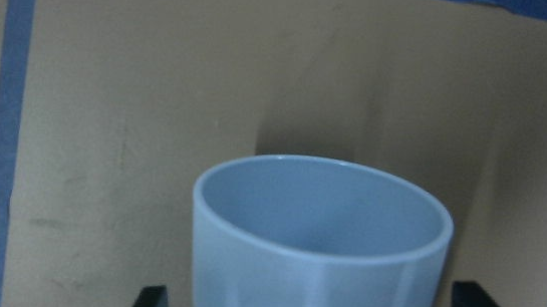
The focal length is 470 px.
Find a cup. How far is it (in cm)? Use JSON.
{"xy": [357, 285], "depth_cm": 11.5}
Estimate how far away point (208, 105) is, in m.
0.180
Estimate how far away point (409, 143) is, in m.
0.185
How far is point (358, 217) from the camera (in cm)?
17.5
